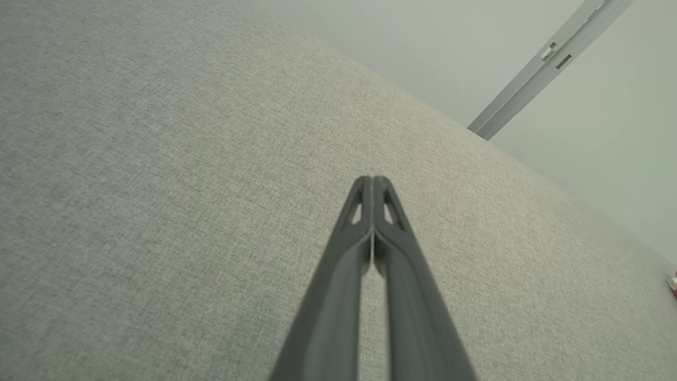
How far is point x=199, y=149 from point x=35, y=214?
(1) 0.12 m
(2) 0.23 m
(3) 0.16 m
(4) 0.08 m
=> 4
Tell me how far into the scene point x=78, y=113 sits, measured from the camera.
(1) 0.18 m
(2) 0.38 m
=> 1
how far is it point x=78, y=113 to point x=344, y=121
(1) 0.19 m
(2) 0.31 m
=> 1
